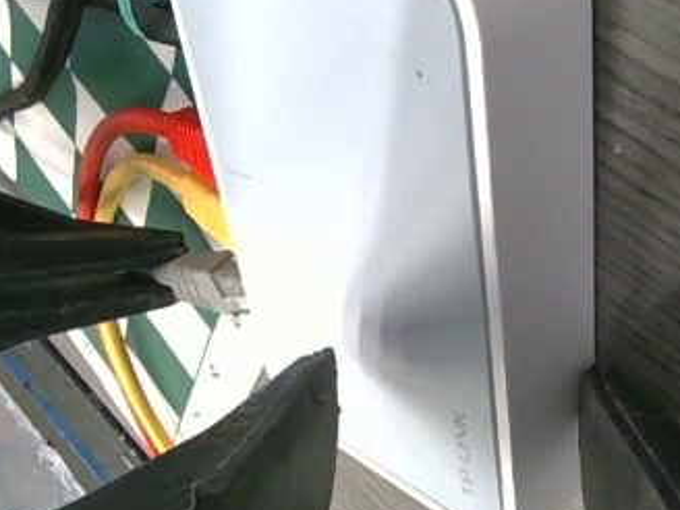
Q: How far away does point 662,235 sit from the point where this was shot?
A: 12.3 centimeters or so.
Q: Depth of point 17,384 from the viewer?
A: I'd estimate 53.5 centimeters.
Q: the depth at point 440,247?
A: It's about 12.7 centimeters away.
Q: With point 654,428 as zero, what's the depth of point 208,48?
A: Just about 4.7 centimeters.
Q: Can you tell how far point 154,249 is from the camera?
A: I'd estimate 23.1 centimeters.
